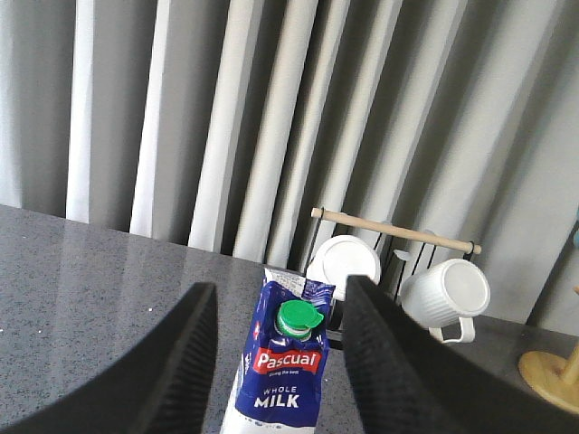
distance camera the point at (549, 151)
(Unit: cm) From the lens, the point at (549, 151) is about 73.0 centimeters away.
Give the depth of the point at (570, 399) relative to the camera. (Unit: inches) From the lens, the point at (570, 399) is about 25.0 inches away.
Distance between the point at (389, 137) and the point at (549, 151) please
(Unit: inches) Straight-line distance, the point at (389, 137) to the point at (549, 151): 10.3 inches.
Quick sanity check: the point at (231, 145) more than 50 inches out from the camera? No
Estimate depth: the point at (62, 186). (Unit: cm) The depth of the point at (62, 186) is 82.9 centimeters.
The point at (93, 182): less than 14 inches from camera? No
